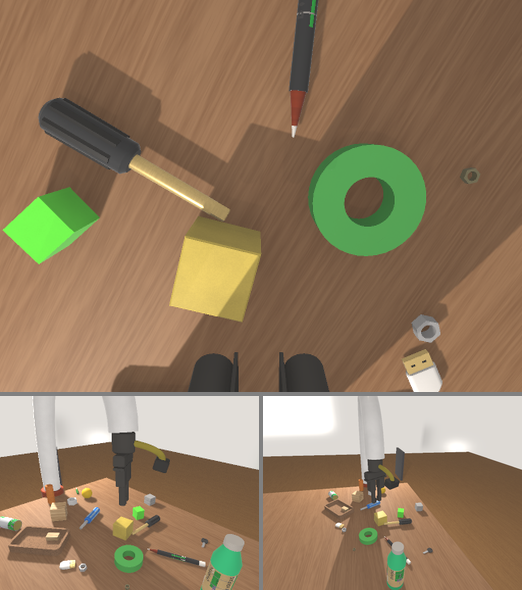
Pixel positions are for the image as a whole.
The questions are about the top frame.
left or right from the gripper to the plug at 422,372	right
TCP lateral offset to the block at 216,269	1.0 inches to the left
Camera frame vertical offset sign from the gripper's centerline for the marker at 302,58	up
planar gripper move to the roll of tape at 392,210	3.3 inches to the right, then 1.0 inches up
